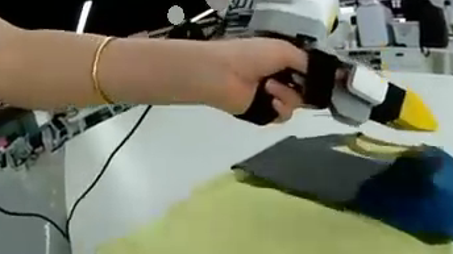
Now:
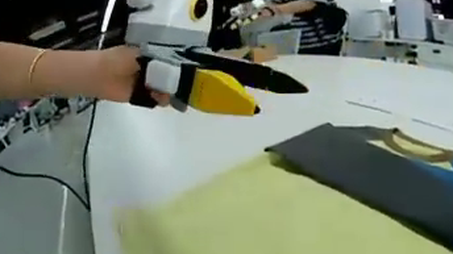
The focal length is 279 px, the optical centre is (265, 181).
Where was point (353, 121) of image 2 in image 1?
[316, 131]
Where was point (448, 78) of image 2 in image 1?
[413, 78]
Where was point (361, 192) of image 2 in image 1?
[328, 197]
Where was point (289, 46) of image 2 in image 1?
hidden
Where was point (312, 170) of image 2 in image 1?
[280, 182]
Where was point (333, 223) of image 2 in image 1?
[302, 229]
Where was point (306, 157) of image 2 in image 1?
[273, 170]
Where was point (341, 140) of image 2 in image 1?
[306, 150]
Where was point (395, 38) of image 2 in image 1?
[358, 47]
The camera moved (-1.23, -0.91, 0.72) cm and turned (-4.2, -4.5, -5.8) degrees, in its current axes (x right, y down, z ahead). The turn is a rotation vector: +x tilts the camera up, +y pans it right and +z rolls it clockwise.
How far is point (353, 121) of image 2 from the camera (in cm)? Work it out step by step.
Same point in image 1: (316, 131)
Lens distortion: too large to triangulate
Depth ≈ 50.0 cm
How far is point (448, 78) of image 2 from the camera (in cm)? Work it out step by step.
Same point in image 1: (413, 78)
Lens distortion: too large to triangulate
Depth ≈ 73.0 cm
